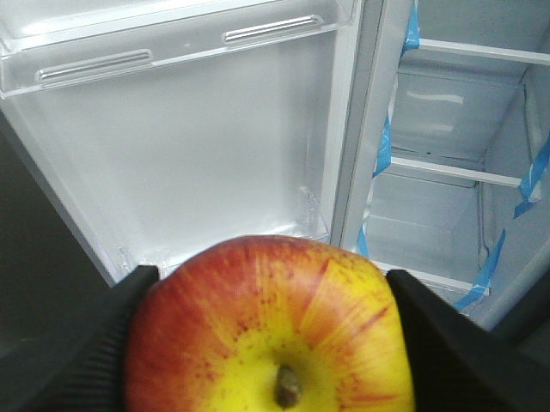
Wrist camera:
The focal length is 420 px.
Prompt: Compute the depth of the spot at <429, 256> in camera coordinates. Measure in centimetres. Round it.
Response: Somewhere near 129 centimetres.

Prompt: Which is nearer to us in this shot, the spot at <470, 110> or the apple near <268, 326>?
Response: Pretty sure it's the apple near <268, 326>.

Prompt: Could you work out the distance between the apple near <268, 326> and the spot at <470, 110> (centimetres)? Round it.
Response: I get 116 centimetres.

